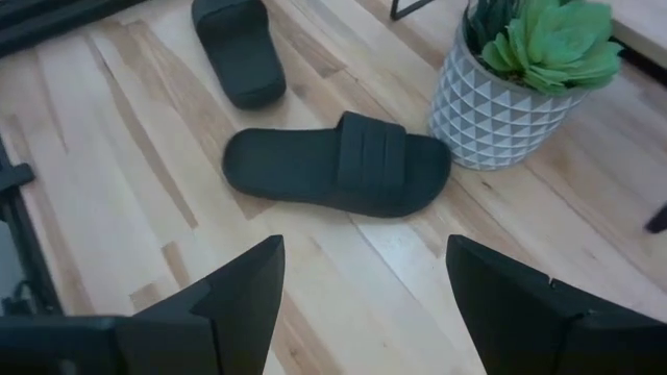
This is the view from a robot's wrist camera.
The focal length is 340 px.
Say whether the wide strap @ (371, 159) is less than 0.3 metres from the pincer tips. yes
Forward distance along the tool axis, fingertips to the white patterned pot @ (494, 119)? 0.213 metres
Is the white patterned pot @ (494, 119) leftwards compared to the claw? no
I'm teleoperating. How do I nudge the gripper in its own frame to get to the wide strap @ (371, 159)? 0.024 metres right; 0.032 metres down; 0.217 metres forward
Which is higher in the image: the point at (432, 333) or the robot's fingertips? the robot's fingertips
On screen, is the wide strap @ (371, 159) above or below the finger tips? above
